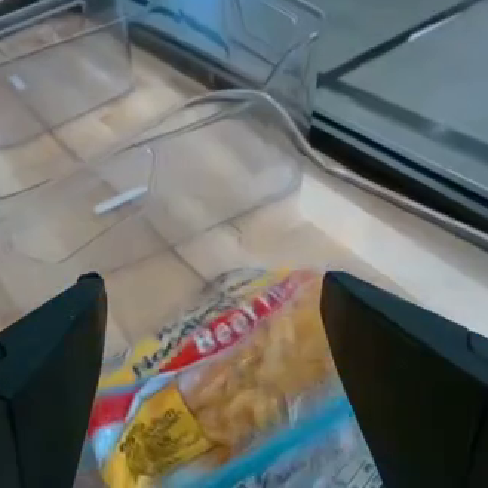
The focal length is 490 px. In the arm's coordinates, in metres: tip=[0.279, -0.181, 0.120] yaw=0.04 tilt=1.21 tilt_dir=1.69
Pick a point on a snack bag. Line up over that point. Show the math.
Snack bag: pixel (239, 374)
Going straight down, the gripper lands at: (257, 427)
Offset right in the image: about -0.004 m
Offset up in the image: about 0.018 m
Image right, in the arm's axes = (cos(yaw), sin(yaw)) = (cos(0.04), sin(0.04)) = (0.999, 0.040)
Image up, in the arm's axes = (-sin(yaw), cos(yaw)) = (-0.040, 0.999)
Move = offset right * image right + offset up * image up = -0.004 * (0.999, 0.040) + 0.018 * (-0.040, 0.999) = (-0.005, 0.018) m
Goal = tip + move = (0.279, -0.181) + (-0.005, 0.018) = (0.274, -0.163) m
Distance to move = sqrt((-0.005)^2 + 0.018^2) = 0.019 m
Lined up already (within 0.02 m)? 0.019 < 0.02, so yes
